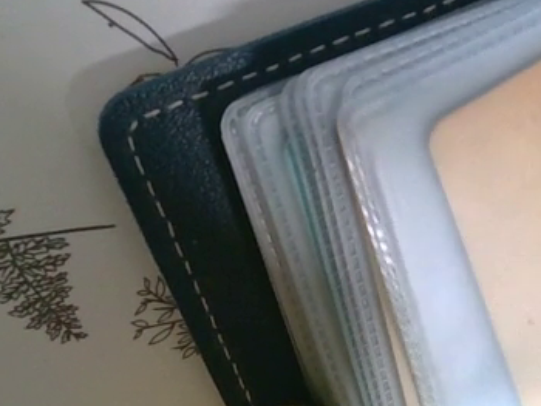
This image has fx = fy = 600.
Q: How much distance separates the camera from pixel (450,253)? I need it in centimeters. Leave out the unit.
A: 7.6
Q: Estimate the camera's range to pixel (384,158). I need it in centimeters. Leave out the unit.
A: 7.0
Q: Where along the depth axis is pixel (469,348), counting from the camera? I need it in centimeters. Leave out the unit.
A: 8.2
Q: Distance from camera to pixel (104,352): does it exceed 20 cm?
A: nope
